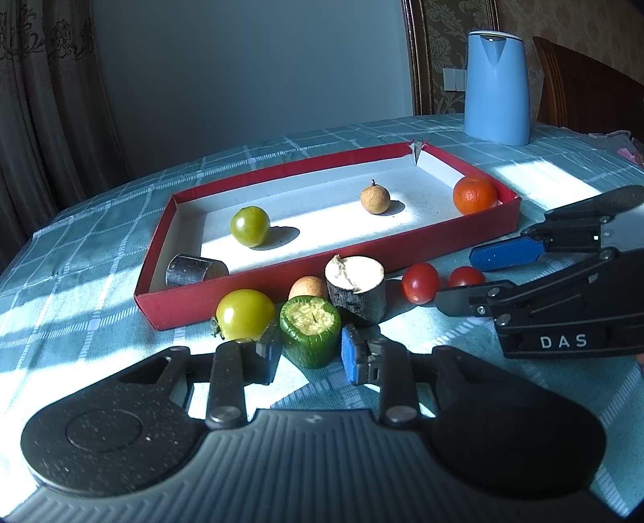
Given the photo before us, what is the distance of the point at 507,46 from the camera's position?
1.194 ft

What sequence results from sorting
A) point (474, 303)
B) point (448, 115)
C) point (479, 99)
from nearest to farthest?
point (474, 303) < point (479, 99) < point (448, 115)

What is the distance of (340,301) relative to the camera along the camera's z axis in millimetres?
167

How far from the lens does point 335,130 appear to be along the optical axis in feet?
2.01

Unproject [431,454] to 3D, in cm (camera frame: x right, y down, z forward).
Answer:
(2.3, 3.9, 4.6)

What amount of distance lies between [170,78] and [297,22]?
52.9 cm

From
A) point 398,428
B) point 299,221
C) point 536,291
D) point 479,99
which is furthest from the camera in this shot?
point 479,99

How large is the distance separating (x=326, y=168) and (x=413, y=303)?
0.22m

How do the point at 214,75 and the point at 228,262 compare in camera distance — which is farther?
the point at 214,75

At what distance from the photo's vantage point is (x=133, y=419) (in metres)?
0.05

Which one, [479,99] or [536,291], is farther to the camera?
[479,99]

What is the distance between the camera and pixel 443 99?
0.93 metres

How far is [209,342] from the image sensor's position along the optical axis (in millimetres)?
178

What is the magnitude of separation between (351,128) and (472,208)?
454mm

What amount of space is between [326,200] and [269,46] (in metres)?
0.93

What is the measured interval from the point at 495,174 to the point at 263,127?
0.95 m

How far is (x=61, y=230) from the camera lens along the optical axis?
0.39 metres

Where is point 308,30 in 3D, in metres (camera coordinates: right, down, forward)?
(-0.024, -0.820, 0.867)

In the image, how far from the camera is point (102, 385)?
60 mm

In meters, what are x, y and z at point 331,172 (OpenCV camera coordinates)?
(0.021, -0.100, 0.351)

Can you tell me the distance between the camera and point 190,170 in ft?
1.69

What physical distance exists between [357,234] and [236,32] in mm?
1053

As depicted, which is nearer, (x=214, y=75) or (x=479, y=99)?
(x=479, y=99)
